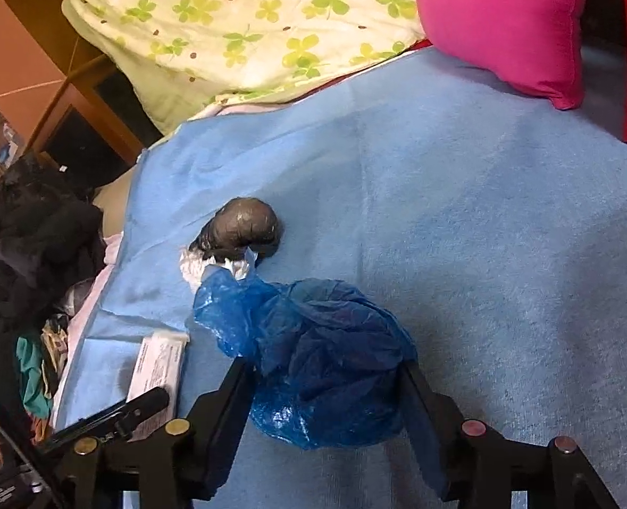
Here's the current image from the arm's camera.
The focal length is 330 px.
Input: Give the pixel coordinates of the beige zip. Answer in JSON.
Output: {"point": null}
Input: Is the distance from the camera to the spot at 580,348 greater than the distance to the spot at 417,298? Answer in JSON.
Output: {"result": false}
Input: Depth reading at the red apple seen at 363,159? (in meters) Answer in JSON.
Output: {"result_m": null}
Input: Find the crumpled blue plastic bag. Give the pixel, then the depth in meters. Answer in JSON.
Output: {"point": [316, 365], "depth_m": 0.105}
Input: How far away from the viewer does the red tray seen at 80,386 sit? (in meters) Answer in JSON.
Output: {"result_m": null}
